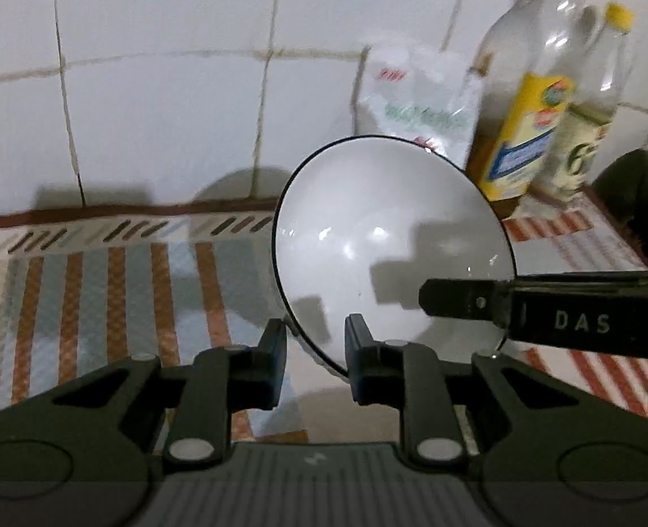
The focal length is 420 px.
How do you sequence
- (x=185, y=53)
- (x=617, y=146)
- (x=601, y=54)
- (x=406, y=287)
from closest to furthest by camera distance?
(x=406, y=287) → (x=185, y=53) → (x=601, y=54) → (x=617, y=146)

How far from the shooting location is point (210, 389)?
83mm

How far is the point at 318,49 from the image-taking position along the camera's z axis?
0.940 feet

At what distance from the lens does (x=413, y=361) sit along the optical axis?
0.316ft

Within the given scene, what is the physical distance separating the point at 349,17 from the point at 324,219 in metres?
0.177

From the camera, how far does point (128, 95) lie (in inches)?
10.42

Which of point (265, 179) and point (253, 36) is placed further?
point (265, 179)

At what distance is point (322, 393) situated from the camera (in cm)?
25.2

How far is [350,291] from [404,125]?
7.54 inches

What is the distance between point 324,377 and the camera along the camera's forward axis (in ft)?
0.854

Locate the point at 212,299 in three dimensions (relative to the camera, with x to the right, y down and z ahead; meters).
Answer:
(-0.077, 0.025, 0.284)

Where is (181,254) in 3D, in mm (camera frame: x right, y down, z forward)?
(-106, -5, 304)

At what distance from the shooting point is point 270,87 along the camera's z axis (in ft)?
0.984

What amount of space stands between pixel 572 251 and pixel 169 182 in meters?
0.409

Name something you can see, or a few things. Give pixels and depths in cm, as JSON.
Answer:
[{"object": "striped mat", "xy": [42, 298], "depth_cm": 25.1}]

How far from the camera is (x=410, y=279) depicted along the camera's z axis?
21.0 centimetres

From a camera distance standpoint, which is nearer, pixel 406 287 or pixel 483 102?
pixel 406 287

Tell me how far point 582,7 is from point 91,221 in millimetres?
506
